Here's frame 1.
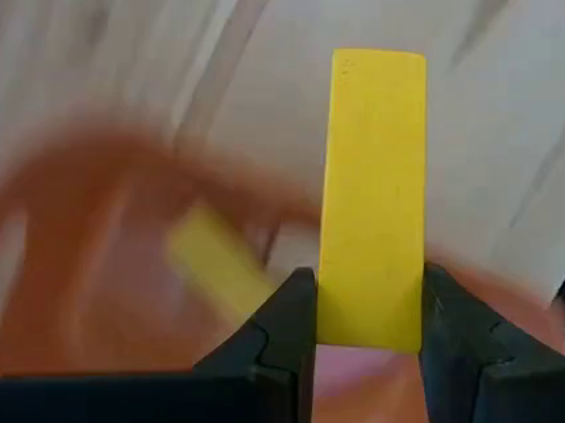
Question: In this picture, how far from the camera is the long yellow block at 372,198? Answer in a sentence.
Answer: Seen from the camera, the long yellow block at 372,198 lies at a depth of 3.8 in.

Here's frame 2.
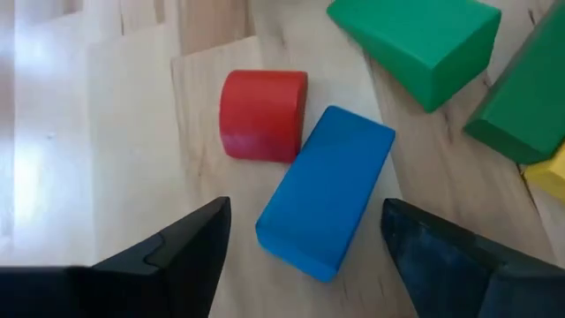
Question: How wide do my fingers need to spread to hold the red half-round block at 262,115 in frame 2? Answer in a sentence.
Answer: The breadth of the red half-round block at 262,115 in frame 2 is about 1.2 in.

